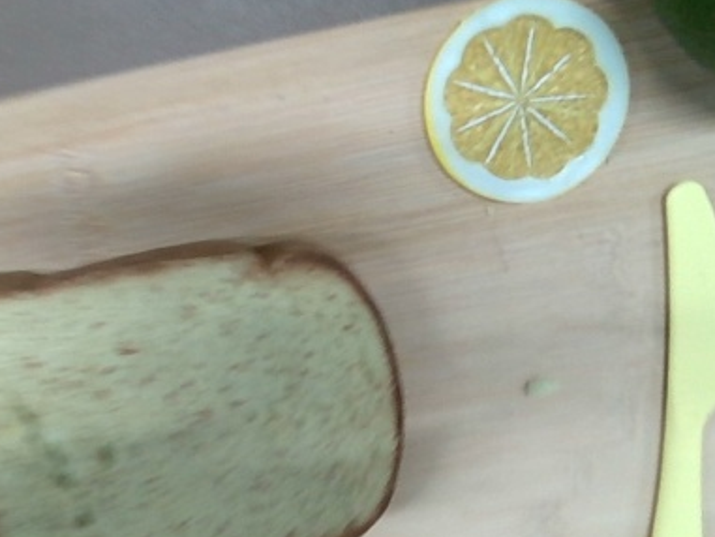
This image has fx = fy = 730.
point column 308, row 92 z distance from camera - 218 millimetres
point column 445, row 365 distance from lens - 244 millimetres
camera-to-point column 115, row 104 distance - 213 millimetres
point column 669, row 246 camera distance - 240 millimetres
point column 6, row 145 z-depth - 211 millimetres
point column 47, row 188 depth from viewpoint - 216 millimetres
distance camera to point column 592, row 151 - 229 millimetres
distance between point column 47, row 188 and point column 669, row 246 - 194 millimetres
